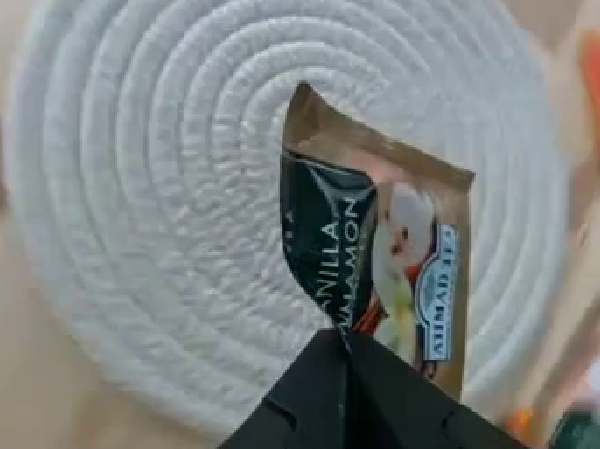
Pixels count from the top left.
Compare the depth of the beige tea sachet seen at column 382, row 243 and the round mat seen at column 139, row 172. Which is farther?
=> round mat
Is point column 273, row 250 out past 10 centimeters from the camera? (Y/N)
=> Y.
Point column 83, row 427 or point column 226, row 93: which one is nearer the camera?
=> point column 83, row 427
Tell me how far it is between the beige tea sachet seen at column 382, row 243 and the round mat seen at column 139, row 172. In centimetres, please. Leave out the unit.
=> 8.6
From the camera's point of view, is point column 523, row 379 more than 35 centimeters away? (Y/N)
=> N.
